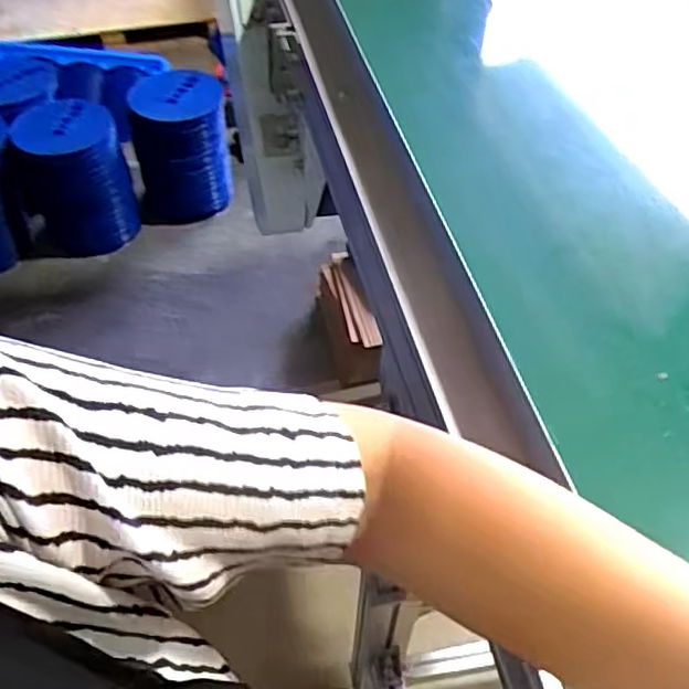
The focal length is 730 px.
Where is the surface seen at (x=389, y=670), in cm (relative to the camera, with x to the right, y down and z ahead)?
(6.2, 44.9, 100.6)

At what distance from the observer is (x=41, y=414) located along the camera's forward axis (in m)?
0.23

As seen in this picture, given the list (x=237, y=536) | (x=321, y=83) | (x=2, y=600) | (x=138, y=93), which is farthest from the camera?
(x=138, y=93)

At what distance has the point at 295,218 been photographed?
920mm

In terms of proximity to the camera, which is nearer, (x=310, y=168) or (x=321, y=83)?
(x=321, y=83)

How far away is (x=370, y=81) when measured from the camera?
0.66 meters

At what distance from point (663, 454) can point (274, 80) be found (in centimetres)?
61.4

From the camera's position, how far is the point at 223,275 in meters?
1.43

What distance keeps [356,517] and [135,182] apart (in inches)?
53.52

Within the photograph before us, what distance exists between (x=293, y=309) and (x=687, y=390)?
0.97 meters

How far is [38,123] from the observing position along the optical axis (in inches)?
53.87

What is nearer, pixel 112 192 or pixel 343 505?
pixel 343 505

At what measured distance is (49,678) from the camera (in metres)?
0.23

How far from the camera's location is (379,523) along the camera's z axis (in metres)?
0.32

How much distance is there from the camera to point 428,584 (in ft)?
1.07

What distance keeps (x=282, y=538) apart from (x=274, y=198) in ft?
2.29

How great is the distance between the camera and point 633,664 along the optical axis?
0.27 meters

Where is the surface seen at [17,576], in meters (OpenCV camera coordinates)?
(-0.098, 0.070, 0.219)

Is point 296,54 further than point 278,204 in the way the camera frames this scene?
No

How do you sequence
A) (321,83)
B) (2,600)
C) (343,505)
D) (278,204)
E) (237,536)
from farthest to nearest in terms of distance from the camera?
(278,204), (321,83), (343,505), (237,536), (2,600)

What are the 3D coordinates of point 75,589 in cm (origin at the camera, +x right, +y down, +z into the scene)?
(-8.8, 8.0, 23.8)

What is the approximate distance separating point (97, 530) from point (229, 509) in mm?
50

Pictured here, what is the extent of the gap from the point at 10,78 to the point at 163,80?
0.30 m
